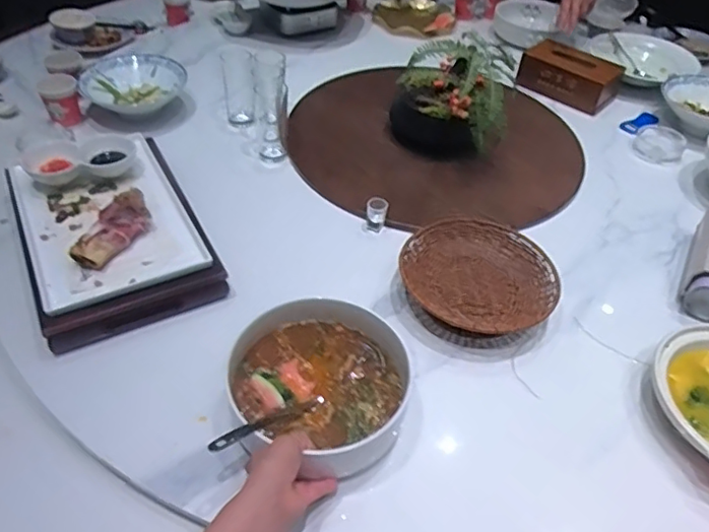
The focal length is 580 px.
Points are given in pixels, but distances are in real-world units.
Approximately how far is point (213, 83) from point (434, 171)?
534 millimetres

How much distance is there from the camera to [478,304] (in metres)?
0.892

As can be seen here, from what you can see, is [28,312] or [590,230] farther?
[590,230]

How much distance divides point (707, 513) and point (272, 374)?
562 millimetres

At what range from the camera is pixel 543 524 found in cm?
71.1

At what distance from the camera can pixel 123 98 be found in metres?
1.236

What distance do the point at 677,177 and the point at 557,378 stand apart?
0.653m

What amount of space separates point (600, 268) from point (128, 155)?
839 mm

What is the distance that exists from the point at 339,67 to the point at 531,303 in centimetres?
94.7

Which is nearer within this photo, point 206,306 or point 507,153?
point 206,306

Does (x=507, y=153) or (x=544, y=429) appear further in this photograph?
(x=507, y=153)

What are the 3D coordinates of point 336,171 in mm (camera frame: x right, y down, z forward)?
(-35, -187, 1143)

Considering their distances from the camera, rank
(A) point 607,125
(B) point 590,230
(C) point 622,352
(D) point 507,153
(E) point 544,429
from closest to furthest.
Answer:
(E) point 544,429 → (C) point 622,352 → (B) point 590,230 → (D) point 507,153 → (A) point 607,125

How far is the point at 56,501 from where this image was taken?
79.5 cm

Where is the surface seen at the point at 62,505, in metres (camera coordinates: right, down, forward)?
(-0.402, 0.329, 0.799)

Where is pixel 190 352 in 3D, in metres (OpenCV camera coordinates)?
(-0.252, 0.133, 0.890)

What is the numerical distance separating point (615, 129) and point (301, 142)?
2.404 feet

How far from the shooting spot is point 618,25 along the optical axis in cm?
174.0

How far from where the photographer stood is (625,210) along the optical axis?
44.63 inches

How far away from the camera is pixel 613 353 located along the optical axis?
2.875 feet

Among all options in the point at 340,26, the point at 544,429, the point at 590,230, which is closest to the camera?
the point at 544,429

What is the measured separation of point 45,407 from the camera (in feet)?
2.672

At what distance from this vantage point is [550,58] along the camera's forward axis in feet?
4.665
